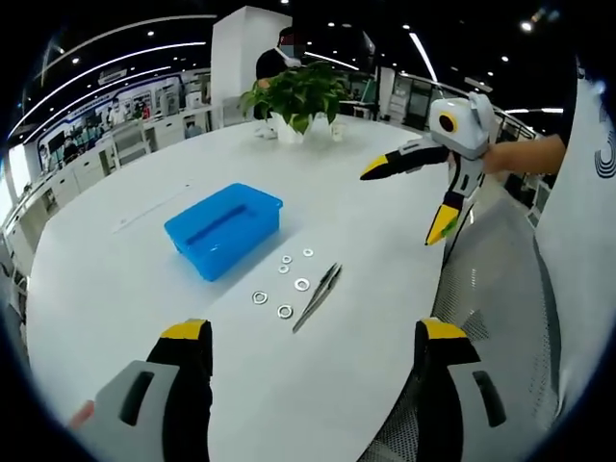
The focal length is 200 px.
### Pick the nearer of the surface at (x=412, y=90) and the surface at (x=195, y=209).
surface at (x=195, y=209)

### Need to know the nearer one: the surface at (x=156, y=185) or the surface at (x=218, y=290).
surface at (x=218, y=290)

### Depth check: which is nearer the camera, the surface at (x=439, y=213) or the surface at (x=198, y=271)?
surface at (x=439, y=213)

### Kindly provide the distance between the surface at (x=156, y=185) and the surface at (x=412, y=90). Report lengths in centimetres. Roughly is fine.
709

### What's the camera depth reading for the surface at (x=296, y=295), in centimetres? Roughly is fine.
25

### What is the distance between the surface at (x=218, y=290) and the surface at (x=439, y=213), measured point to point, in centimetres? Roughly is fine.
29

